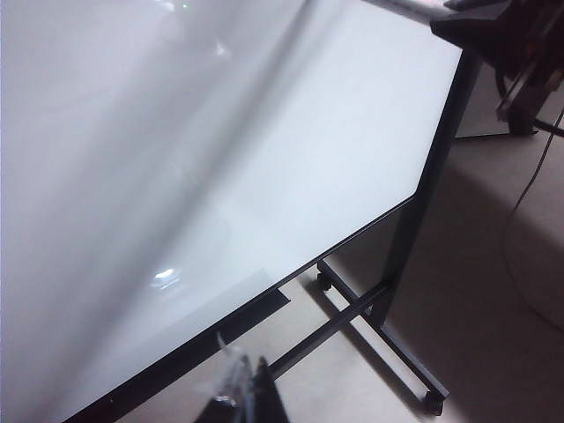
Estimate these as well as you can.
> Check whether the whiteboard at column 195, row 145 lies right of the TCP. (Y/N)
N
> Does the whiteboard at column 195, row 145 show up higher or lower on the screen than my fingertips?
higher
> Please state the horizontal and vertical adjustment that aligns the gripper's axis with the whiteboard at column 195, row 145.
left: 7.6 centimetres and down: 3.9 centimetres
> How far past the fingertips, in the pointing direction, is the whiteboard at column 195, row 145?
26.7 centimetres
